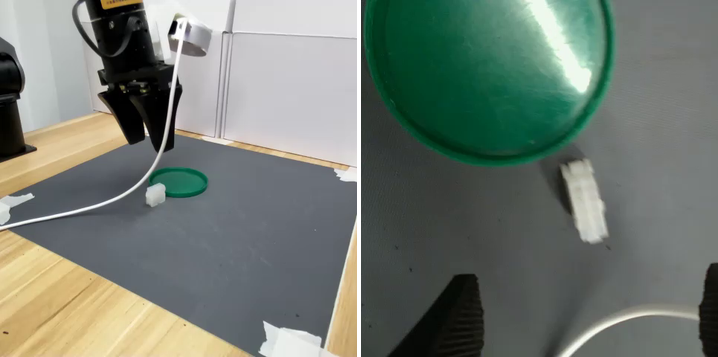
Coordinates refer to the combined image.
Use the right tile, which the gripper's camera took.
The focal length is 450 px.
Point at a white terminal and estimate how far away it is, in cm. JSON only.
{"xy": [583, 200], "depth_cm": 17.1}
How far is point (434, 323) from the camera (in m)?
0.095
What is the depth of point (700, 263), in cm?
20.4
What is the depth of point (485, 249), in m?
0.192
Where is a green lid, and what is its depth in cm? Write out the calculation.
Position in the image: (487, 74)
Edge pixels: (374, 83), (608, 83)
Apparent span = 608 - 374 = 234 px
True span: about 8.5 cm
Distance from the camera = focal length * true span / apparent span = 450 * 8.5 / 234 = 16.3 cm
